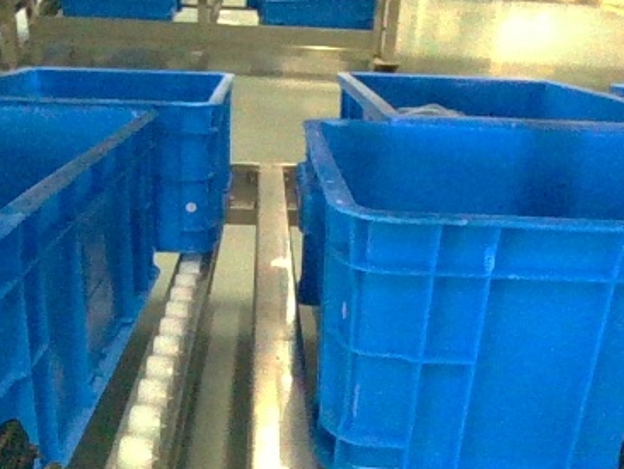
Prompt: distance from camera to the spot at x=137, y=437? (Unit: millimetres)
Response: 427 millimetres

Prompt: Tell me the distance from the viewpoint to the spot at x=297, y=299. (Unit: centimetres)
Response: 60.1 centimetres

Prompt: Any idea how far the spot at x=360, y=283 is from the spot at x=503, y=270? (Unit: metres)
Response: 0.069 metres

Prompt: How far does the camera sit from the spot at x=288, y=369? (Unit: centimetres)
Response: 47.5 centimetres

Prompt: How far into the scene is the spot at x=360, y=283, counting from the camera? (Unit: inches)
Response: 13.5 inches

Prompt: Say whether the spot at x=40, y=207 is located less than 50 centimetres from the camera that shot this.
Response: yes

